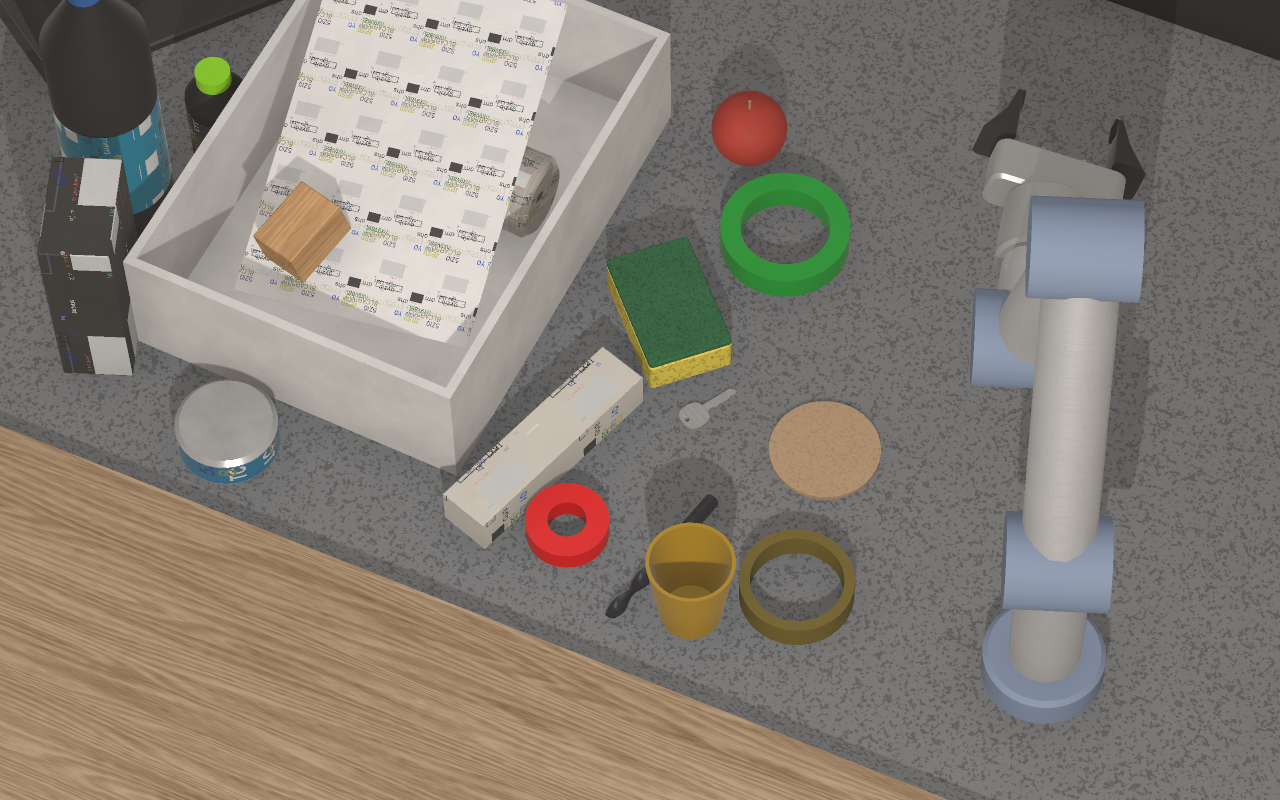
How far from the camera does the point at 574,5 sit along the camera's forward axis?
12.392ft

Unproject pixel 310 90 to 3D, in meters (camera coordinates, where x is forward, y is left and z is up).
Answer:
(3.729, 0.274, 0.258)

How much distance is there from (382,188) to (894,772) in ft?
2.109

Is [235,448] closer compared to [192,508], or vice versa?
[235,448]

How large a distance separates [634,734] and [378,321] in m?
0.862

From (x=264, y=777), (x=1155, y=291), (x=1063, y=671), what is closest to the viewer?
(x=1063, y=671)

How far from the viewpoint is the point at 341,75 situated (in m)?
3.724

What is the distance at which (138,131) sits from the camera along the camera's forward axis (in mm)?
3678

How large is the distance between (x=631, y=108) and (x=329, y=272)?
0.945 ft

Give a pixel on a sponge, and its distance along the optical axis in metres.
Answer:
(669, 312), 3.711 metres

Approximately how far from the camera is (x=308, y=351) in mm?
3620

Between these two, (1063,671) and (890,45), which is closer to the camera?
(1063,671)

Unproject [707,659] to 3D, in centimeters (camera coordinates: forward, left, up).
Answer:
(358.3, -5.4, -20.8)

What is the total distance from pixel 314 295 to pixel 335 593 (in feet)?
2.802

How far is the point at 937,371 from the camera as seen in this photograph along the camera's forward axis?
3723mm

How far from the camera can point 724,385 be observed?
12.197 feet

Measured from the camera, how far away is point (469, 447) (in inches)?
144.79

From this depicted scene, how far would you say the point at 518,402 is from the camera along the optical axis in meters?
3.711
